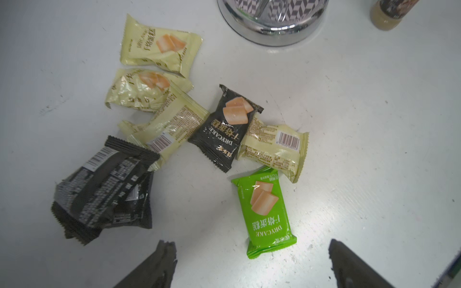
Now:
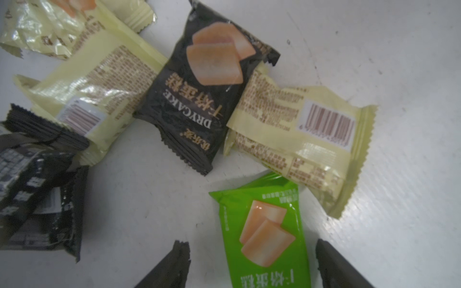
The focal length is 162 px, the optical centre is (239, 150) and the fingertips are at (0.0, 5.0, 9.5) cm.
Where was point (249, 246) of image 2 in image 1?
[255, 205]
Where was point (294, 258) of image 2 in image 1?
[279, 209]
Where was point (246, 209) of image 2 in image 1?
[252, 186]
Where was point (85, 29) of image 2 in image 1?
[167, 97]
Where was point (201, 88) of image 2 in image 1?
[229, 126]
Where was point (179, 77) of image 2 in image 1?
[218, 121]
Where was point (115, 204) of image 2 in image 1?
[168, 194]
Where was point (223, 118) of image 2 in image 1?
[238, 140]
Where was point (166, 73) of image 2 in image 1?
[211, 119]
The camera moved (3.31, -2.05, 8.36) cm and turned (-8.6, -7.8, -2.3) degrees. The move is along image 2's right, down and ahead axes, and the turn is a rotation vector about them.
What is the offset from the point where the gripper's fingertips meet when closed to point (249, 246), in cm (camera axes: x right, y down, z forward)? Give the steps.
Same point in image 1: (255, 205)
Lens distortion: small
Without the rotation = (255, 205) rotated by (8.6, 7.8, 2.3) degrees = (275, 181)
Disparity in y = 181 - 246 = -65 px
Pixels from centre = 181 - 150 = 31 px
Depth = (focal length * move down - pixels from centre * move ahead) / disparity = (162 * (-2.05) - 31 * 8.36) / (-65) = (-332.1 - 259.16) / (-65) = -591.26 / (-65) = 9.1 cm
Right of the camera: about 0.5 cm
Down from the camera: about 5.0 cm
Offset = (right, down, depth) - fingertips = (0.5, 5.0, 9.1) - (0.0, 5.0, 9.5) = (0.5, 0.0, -0.4) cm
Between the fingers? yes
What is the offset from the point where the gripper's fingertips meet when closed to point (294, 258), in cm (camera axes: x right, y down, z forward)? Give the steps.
Same point in image 1: (279, 209)
Lens distortion: small
Without the rotation = (279, 209) rotated by (8.6, 7.8, 2.3) degrees = (299, 187)
Disparity in y = 187 - 258 = -71 px
Pixels from centre = 187 - 150 = 37 px
Depth = (focal length * move down - pixels from centre * move ahead) / disparity = (162 * (-2.05) - 37 * 8.36) / (-71) = (-332.1 - 309.32) / (-71) = -641.42 / (-71) = 9.0 cm
Right of the camera: about 3.0 cm
Down from the camera: about 5.6 cm
Offset = (right, down, depth) - fingertips = (3.0, 5.6, 9.0) - (0.0, 5.0, 9.5) = (3.0, 0.6, -0.5) cm
Between the fingers? maybe
